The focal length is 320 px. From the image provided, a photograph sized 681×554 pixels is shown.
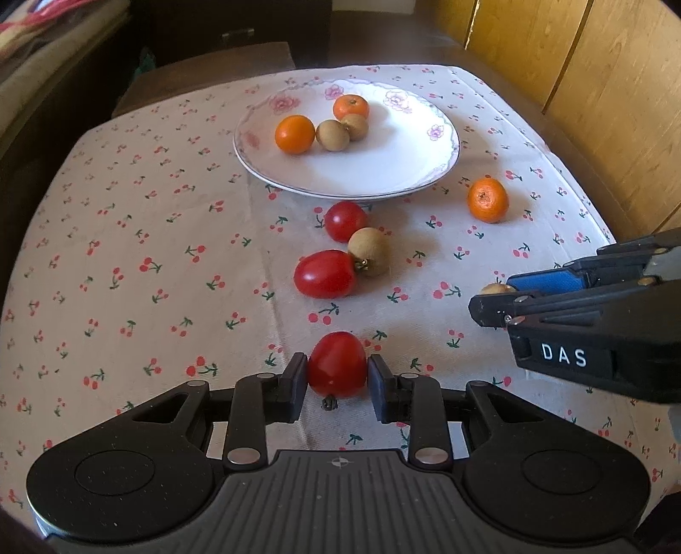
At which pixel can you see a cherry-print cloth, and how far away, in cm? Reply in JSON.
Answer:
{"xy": [149, 239], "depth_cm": 21.4}

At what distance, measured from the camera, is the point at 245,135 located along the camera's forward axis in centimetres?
23.6

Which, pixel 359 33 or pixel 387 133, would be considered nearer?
pixel 387 133

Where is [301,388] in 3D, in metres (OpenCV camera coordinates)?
(-0.015, 0.040, 0.124)

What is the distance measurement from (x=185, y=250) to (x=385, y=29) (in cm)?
140.1

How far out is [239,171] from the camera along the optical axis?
25.4 centimetres

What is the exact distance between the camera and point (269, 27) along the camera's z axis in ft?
2.250

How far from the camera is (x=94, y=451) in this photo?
0.049m

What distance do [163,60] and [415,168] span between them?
36.25 inches

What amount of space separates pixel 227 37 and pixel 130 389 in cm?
96.9

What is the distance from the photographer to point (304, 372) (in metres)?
0.136

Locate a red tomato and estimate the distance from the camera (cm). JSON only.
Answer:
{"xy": [337, 365], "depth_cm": 14.4}

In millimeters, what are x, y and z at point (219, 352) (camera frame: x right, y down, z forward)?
(-72, 38, 178)

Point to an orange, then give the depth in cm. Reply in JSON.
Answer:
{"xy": [487, 200], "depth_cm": 21.6}

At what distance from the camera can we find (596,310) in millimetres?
79

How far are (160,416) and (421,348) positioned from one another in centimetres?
14.8

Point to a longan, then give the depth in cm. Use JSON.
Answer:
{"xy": [369, 250], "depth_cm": 18.8}

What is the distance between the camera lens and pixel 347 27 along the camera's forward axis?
99.8 centimetres

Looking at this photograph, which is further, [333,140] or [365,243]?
[333,140]

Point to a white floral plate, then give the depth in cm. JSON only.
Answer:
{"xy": [396, 166], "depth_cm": 25.2}

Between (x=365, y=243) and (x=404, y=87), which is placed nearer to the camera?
(x=365, y=243)

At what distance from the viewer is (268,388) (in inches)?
4.21
